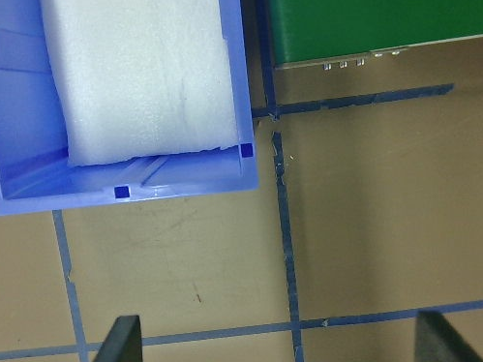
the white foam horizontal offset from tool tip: 11.0cm to the left
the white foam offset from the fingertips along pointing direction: 25.4cm
